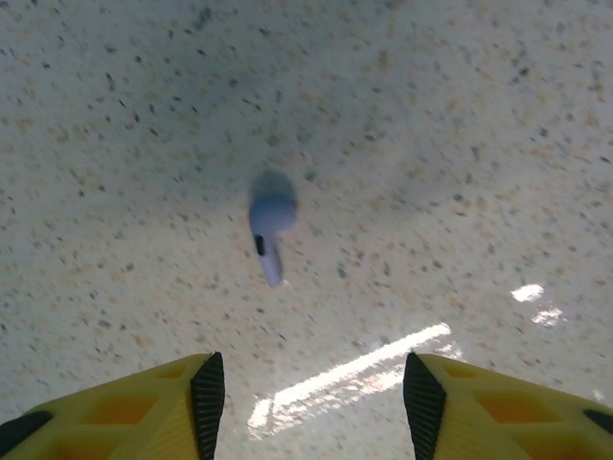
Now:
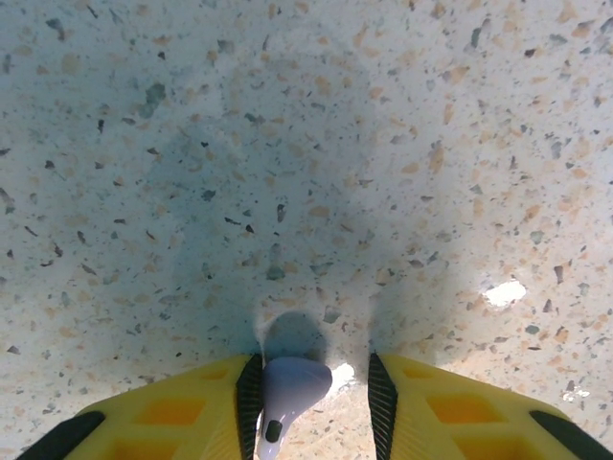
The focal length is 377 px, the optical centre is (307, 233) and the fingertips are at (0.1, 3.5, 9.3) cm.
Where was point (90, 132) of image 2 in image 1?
[164, 38]
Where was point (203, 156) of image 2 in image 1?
[232, 56]
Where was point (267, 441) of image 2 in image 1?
[259, 255]
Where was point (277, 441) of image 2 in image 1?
[267, 254]
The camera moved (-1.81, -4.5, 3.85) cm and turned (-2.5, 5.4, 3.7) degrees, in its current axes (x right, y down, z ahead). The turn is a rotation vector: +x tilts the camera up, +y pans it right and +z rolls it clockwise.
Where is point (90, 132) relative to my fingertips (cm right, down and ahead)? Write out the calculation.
In image 1: (164, 38)
Lens distortion: small
With the camera's turn undone = (164, 38) rotated by (2.5, -5.4, -3.7) degrees = (104, 19)
Parallax in y = 19 - 132 = -113 px
Pixels from centre = 19 - 233 = -214 px
Depth = (focal length * move down - pixels from centre * move ahead) / parallax = (377 * (-4.5) - (-214) * 3.85) / (-113) = (-1696.5 - (-823.9)) / (-113) = -872.6 / (-113) = 7.7 cm
Right of the camera = (x - centre x) * depth / focal length = (90 - 307) * 7.7 / 377 = -4.4 cm
Down from the camera = (y - centre y) * depth / focal length = (132 - 233) * 7.7 / 377 = -2.1 cm
Offset = (right, down, depth) - fingertips = (-4.4, -2.1, 7.7) - (0.1, 3.5, 9.3) = (-4.5, -5.6, -1.6) cm
Between the fingers? no
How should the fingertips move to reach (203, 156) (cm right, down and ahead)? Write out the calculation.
In image 1: (232, 56)
Lens distortion: small
With the camera's turn undone = (232, 56) rotated by (2.5, -5.4, -3.7) degrees = (180, 37)
Parallax in y = 37 - 156 = -119 px
Pixels from centre = 37 - 233 = -196 px
Depth = (focal length * move down - pixels from centre * move ahead) / parallax = (377 * (-4.5) - (-196) * 3.85) / (-119) = (-1696.5 - (-754.6)) / (-119) = -941.9 / (-119) = 7.9 cm
Right of the camera = (x - centre x) * depth / focal length = (203 - 307) * 7.9 / 377 = -2.2 cm
Down from the camera = (y - centre y) * depth / focal length = (156 - 233) * 7.9 / 377 = -1.6 cm
Offset = (right, down, depth) - fingertips = (-2.2, -1.6, 7.9) - (0.1, 3.5, 9.3) = (-2.3, -5.1, -1.4) cm
Between the fingers? no
